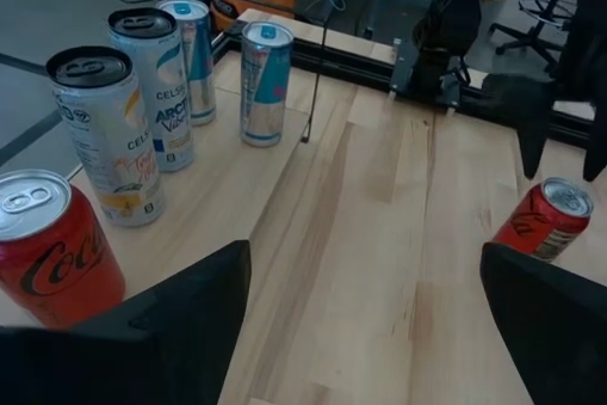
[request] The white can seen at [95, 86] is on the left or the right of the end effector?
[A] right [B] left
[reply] [B] left
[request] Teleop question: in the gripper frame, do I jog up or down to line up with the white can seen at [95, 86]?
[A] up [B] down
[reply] [A] up
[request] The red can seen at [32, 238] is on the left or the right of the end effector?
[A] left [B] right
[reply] [A] left
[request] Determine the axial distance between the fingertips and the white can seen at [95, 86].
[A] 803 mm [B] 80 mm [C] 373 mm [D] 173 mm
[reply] [D] 173 mm
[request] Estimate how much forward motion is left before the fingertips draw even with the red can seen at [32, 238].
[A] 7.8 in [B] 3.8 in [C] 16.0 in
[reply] [B] 3.8 in
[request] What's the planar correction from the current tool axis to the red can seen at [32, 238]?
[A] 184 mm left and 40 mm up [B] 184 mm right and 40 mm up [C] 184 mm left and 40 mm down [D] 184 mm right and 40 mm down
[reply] [C] 184 mm left and 40 mm down
